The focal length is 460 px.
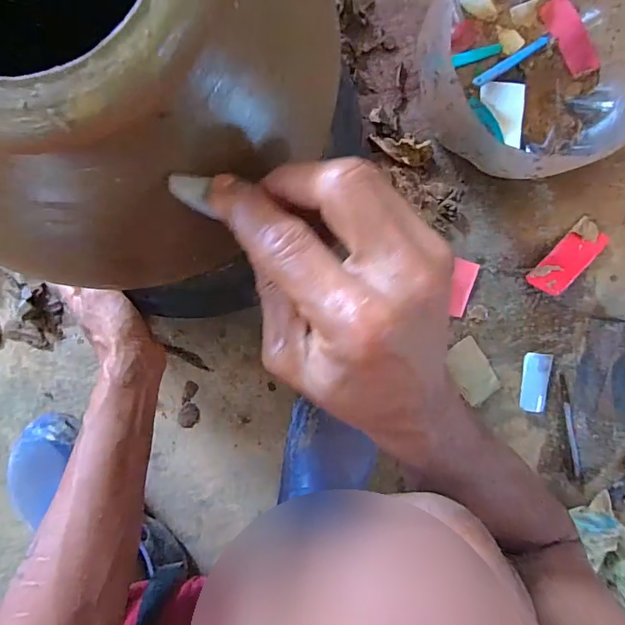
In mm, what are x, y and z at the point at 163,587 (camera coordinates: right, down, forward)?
(-146, 271, 473)

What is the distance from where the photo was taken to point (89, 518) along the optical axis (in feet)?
1.188

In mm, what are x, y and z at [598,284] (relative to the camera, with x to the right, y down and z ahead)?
(372, -37, 585)

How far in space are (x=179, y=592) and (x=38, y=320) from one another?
33.5cm

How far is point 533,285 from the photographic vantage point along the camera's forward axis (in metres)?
0.575

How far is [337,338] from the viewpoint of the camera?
6.84 inches

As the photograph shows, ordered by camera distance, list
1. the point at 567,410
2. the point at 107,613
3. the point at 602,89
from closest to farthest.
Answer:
1. the point at 107,613
2. the point at 602,89
3. the point at 567,410

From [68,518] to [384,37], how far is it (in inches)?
22.71

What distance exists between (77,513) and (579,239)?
1.994ft

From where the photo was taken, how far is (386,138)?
1.747 feet

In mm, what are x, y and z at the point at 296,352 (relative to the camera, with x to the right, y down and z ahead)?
(-6, 17, 202)

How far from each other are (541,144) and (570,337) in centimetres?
24.9

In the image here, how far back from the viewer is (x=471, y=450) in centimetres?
27.3

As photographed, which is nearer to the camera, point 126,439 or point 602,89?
point 126,439

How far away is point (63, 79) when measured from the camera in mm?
140

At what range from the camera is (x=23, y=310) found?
0.536 meters

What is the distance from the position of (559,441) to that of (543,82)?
18.02 inches

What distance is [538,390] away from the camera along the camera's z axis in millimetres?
597

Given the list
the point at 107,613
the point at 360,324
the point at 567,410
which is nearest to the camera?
the point at 360,324

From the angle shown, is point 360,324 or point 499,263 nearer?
point 360,324

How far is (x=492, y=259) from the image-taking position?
1.885ft

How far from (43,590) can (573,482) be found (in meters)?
0.604
